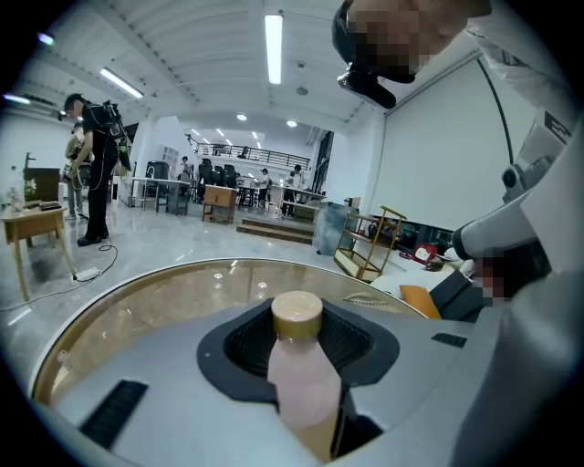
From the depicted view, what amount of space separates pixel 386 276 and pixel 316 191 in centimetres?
438.1

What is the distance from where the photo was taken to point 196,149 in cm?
424.1

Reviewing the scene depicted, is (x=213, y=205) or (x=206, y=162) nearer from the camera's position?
(x=213, y=205)

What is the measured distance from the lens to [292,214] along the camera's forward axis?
4143 mm

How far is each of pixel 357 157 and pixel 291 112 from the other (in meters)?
1.79

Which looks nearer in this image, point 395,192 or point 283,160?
point 395,192

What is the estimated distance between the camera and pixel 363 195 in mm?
1933

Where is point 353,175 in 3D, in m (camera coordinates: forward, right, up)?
(2.310, 1.111, 1.043)

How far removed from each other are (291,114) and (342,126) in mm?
1196

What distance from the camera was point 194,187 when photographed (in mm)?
3148

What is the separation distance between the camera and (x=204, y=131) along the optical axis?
399.0cm

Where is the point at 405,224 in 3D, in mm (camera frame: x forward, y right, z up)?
(1372, 1337, 88)

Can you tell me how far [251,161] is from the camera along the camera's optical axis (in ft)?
15.17

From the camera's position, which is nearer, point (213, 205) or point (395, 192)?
point (395, 192)

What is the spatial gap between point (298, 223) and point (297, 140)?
3.30m

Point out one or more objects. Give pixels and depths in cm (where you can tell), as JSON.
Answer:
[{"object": "tan cap", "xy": [298, 312]}, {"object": "gold shelf", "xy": [370, 241], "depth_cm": 120.8}]

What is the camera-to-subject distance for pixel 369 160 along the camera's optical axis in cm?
185.1

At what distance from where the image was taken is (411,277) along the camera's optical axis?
69.3 cm
